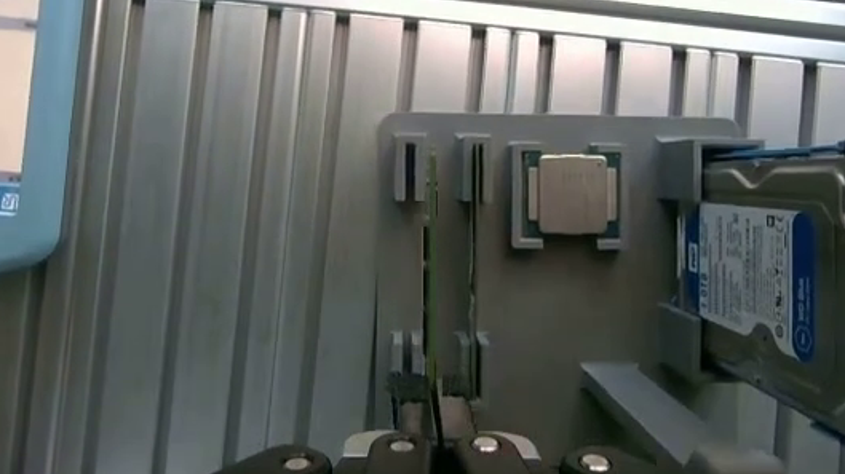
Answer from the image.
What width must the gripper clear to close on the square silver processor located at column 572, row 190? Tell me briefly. About 3.9cm, judging by the image.
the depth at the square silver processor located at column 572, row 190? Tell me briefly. It's about 34.4cm away.
